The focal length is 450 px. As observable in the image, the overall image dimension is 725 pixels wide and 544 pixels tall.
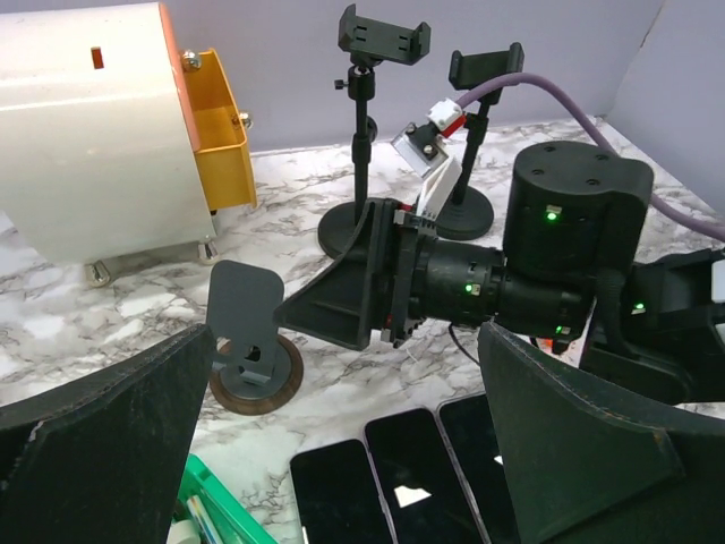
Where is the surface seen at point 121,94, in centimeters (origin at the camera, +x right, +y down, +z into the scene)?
(-20.3, -15.2, 36.5)

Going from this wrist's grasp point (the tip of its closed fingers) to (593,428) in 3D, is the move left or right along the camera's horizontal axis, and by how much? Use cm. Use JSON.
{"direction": "right", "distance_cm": 4.6}

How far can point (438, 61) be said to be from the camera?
69.7 cm

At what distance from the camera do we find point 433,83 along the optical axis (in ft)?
2.374

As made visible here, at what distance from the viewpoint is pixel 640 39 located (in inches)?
30.93

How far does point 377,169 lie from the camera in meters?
0.700

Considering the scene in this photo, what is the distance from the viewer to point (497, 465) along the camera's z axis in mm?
402

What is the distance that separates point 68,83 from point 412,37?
28.4 centimetres

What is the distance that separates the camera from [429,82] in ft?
2.363

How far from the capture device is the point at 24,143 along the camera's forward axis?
0.353 metres

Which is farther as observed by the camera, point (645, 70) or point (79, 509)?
point (645, 70)

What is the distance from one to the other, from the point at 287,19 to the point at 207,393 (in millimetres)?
481

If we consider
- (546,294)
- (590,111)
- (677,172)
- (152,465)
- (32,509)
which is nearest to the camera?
(32,509)

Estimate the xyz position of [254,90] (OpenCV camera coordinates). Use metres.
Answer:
(-0.162, -0.271, 0.640)

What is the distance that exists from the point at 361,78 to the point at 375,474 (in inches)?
14.34

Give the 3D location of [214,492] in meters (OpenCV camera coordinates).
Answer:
(-0.105, 0.149, 0.305)

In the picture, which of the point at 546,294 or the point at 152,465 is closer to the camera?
the point at 152,465

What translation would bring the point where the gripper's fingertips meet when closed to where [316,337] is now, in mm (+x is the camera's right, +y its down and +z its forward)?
(-28, 23, 165)

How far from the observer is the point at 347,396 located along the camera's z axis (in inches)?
17.51

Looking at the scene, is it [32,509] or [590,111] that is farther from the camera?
[590,111]

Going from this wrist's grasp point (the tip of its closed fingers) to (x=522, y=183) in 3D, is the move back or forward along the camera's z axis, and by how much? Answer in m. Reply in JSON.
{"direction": "forward", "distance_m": 0.083}

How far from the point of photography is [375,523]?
36.5 cm

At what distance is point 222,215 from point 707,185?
0.781 meters

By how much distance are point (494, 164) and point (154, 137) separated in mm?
534

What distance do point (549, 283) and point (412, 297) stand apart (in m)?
0.086

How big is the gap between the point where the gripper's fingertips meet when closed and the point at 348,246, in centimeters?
15.4

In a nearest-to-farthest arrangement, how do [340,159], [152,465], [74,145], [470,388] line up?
[152,465] → [74,145] → [470,388] → [340,159]
